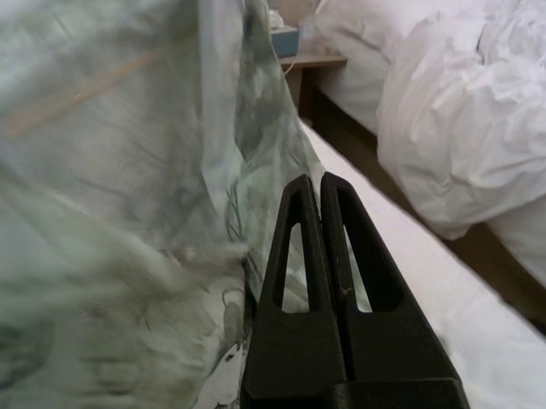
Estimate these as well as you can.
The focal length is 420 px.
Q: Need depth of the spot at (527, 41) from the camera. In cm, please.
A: About 106.5 cm
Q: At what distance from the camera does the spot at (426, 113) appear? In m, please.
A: About 0.981 m
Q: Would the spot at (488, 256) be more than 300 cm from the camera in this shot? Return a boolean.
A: False
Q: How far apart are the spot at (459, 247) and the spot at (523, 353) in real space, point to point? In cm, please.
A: About 82.7 cm
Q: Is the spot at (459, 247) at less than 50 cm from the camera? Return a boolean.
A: False
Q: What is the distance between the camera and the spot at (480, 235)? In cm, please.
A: About 112.9 cm
